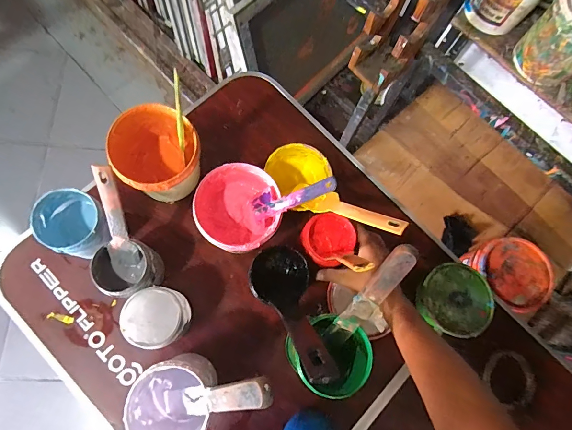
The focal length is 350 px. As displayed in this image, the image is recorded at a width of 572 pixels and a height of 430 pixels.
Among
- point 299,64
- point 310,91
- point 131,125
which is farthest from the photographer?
point 310,91

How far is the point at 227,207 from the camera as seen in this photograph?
56.8cm

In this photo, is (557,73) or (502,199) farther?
(502,199)

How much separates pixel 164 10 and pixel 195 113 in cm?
92.8

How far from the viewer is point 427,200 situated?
1.244 metres

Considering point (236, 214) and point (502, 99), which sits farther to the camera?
point (502, 99)

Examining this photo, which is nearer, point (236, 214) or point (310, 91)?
point (236, 214)

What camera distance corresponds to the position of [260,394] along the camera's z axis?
0.303 meters

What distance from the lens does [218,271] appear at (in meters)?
0.596

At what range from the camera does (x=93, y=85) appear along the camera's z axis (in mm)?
1349

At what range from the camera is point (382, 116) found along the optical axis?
119.8cm

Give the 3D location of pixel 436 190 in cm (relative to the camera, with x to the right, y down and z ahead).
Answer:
(52.8, -8.5, 124.3)

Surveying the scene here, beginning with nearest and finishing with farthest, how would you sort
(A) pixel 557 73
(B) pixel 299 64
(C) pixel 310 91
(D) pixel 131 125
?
(D) pixel 131 125, (A) pixel 557 73, (B) pixel 299 64, (C) pixel 310 91

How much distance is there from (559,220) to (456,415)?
123.8cm

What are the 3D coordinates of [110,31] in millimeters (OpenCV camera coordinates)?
(-699, -732, 1412)

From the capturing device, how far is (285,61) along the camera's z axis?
1.123 metres

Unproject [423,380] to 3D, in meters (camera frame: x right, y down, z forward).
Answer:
(0.152, 0.182, 0.391)

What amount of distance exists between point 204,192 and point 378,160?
0.888m

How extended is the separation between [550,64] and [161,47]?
1215mm

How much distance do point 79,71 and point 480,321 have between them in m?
1.519

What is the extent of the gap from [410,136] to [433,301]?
84.2cm

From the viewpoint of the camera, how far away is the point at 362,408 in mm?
560

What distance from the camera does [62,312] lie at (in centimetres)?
55.5
